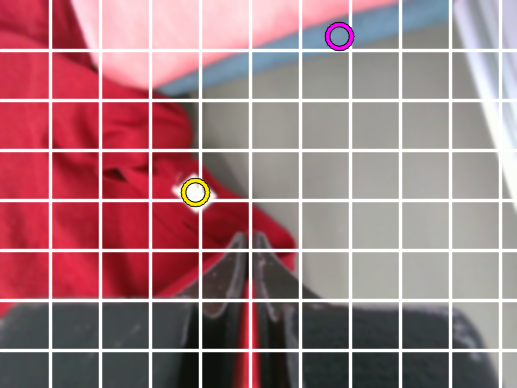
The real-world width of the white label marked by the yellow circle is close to 2.5 cm.
